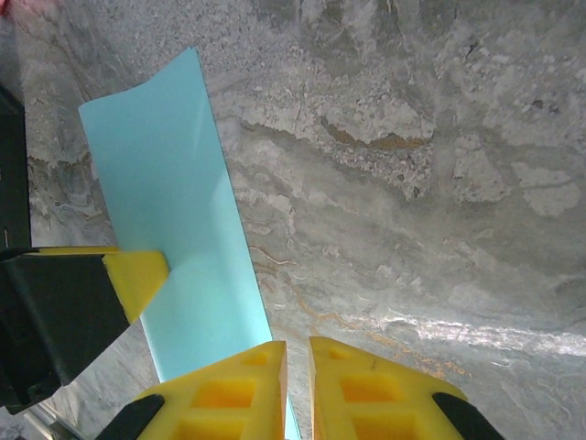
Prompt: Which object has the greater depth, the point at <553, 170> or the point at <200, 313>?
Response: The point at <200, 313>.

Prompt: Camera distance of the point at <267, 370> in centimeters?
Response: 7.3cm.

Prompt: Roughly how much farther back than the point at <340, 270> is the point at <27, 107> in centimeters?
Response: 16.2cm.

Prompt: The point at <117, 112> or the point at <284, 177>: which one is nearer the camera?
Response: The point at <284, 177>.

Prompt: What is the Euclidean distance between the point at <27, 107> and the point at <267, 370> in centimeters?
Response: 34.3cm.

